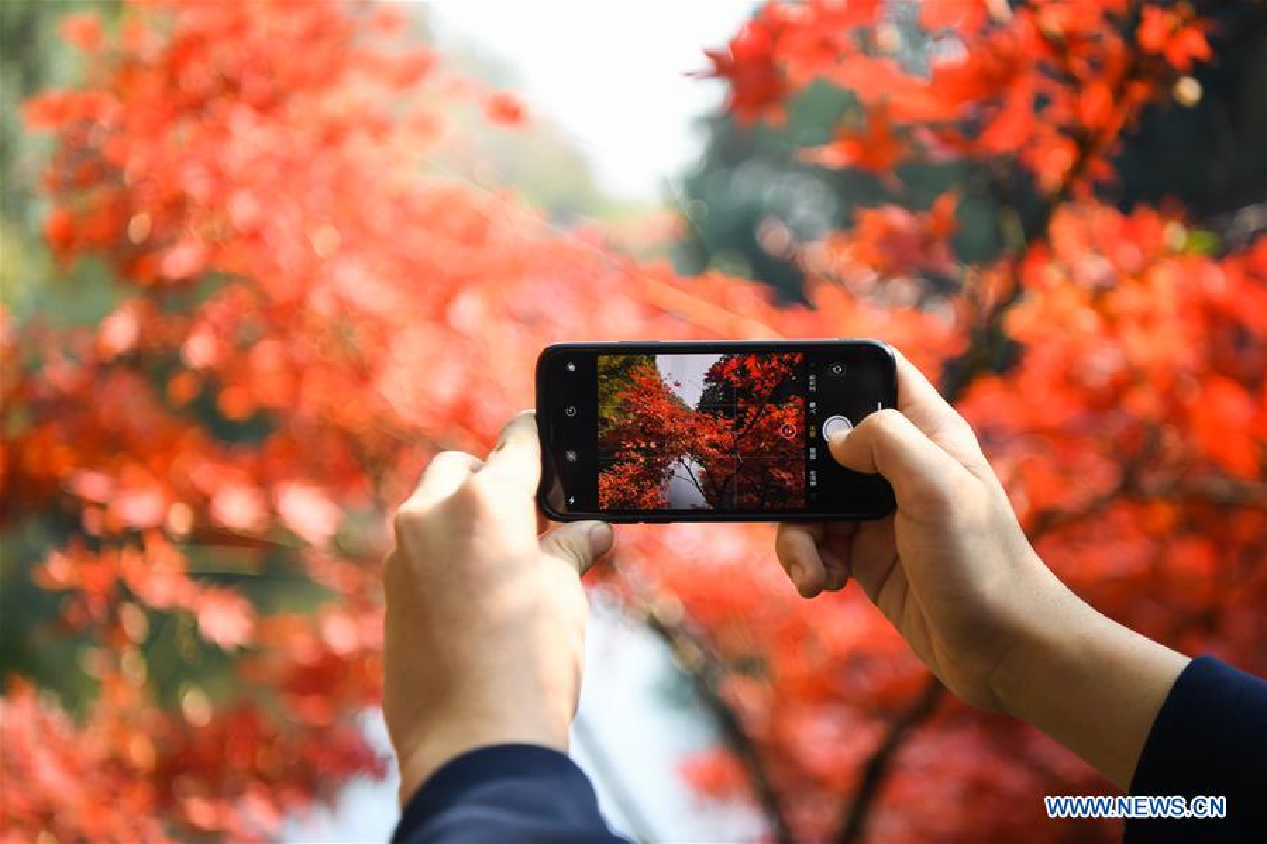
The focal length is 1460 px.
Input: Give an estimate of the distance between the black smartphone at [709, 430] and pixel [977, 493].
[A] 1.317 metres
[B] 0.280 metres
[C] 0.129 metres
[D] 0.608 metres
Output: C
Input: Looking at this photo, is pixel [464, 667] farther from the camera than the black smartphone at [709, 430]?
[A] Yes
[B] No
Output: B
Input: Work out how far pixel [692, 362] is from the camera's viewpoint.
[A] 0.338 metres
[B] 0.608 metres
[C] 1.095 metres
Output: B
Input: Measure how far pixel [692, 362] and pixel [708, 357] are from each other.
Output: 0.007 metres
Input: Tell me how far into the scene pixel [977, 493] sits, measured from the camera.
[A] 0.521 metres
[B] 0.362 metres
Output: A
